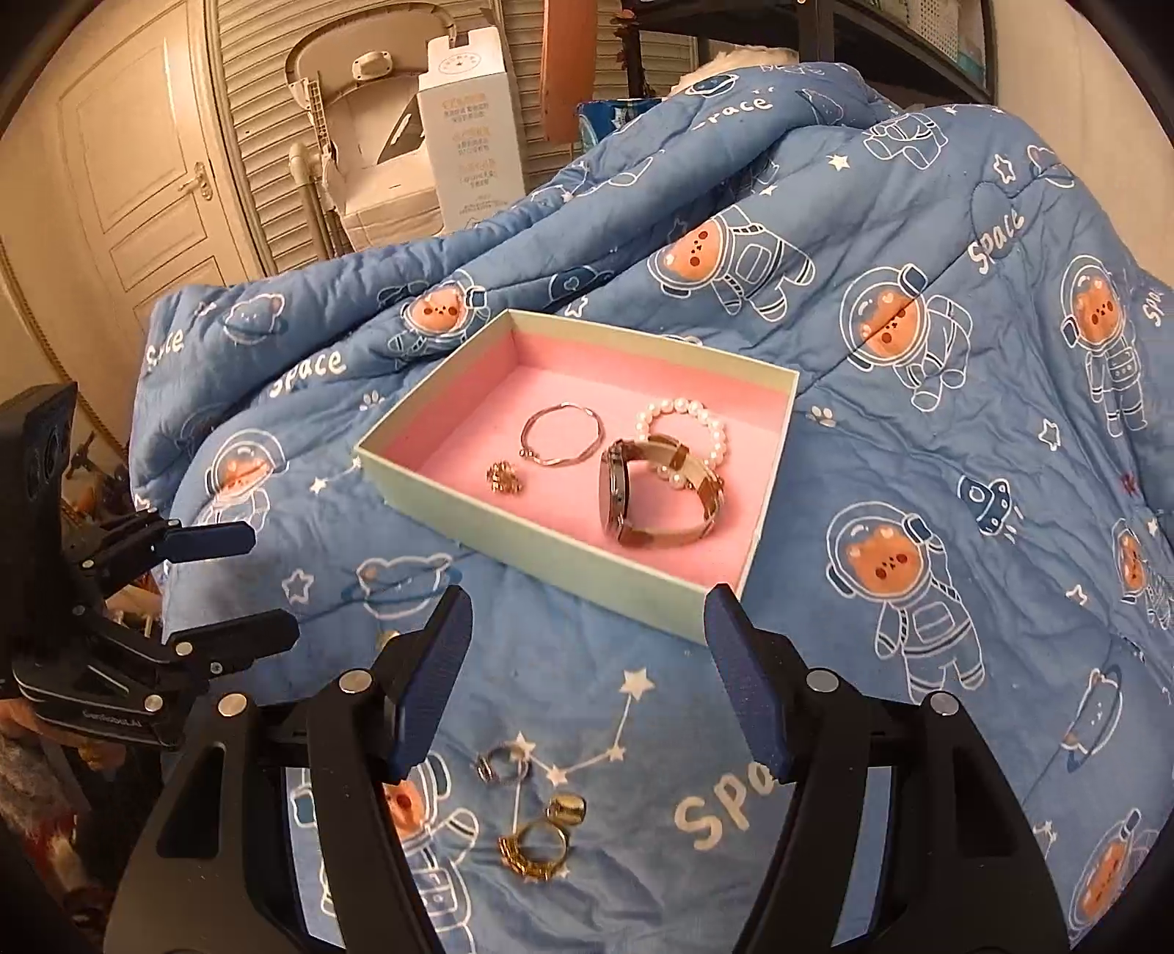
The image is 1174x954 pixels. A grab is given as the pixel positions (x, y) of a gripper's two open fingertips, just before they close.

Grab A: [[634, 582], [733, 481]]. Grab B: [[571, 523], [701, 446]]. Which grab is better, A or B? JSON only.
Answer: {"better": "B", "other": "slips"}

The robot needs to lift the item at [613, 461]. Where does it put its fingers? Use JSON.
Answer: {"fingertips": [[630, 558], [660, 432]]}

